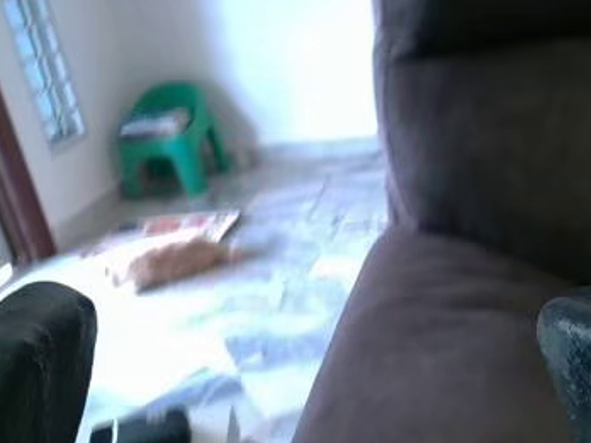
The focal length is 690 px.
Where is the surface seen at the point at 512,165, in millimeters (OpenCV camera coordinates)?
(204, -52, 658)

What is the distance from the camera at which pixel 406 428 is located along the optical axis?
42.9 centimetres

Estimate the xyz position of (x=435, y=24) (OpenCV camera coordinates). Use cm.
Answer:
(13.8, -19.4, 69.6)

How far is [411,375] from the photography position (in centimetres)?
48.7

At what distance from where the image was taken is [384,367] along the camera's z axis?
1.673ft

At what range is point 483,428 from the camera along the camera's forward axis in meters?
0.422

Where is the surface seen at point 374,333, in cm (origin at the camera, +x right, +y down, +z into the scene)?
(6.5, 9.3, 56.8)

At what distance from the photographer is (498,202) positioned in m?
0.669

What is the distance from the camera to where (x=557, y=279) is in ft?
2.134

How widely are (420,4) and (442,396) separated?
1.340 ft

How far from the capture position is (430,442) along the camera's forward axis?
0.412m

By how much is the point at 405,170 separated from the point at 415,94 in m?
0.079

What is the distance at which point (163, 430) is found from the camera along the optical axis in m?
0.822

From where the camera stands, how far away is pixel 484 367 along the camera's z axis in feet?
1.605

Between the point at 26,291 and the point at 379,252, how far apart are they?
0.668m
